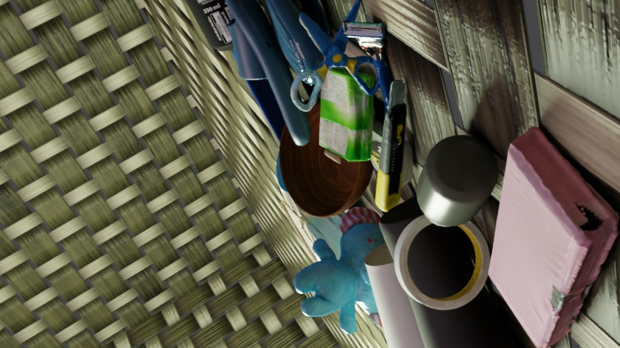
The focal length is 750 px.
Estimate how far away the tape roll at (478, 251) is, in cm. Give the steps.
Edges: (392, 258), (490, 258)
Physical size ≈ 9.6 cm
Size in the image = 490 − 392 = 98 px
Distance from the camera = focal length × physical size ÷ size in the image = 750 × 9.6 ÷ 98 = 73.5 cm
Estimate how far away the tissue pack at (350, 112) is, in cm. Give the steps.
Edges: (358, 65), (354, 162)
Physical size ≈ 10.7 cm
Size in the image = √((358 − 354)² + (162 − 65)²) = 97 px
Distance from the camera = focal length × physical size ÷ size in the image = 750 × 10.7 ÷ 97 = 82.7 cm
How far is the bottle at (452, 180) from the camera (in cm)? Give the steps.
Edges: (456, 135), (456, 226)
Physical size ≈ 7.9 cm
Size in the image = 226 − 135 = 91 px
Distance from the camera = focal length × physical size ÷ size in the image = 750 × 7.9 ÷ 91 = 65.1 cm
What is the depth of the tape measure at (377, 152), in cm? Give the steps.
Edges: (407, 127), (407, 182)
Physical size ≈ 6.1 cm
Size in the image = 182 − 127 = 55 px
Distance from the camera = focal length × physical size ÷ size in the image = 750 × 6.1 ÷ 55 = 83.2 cm
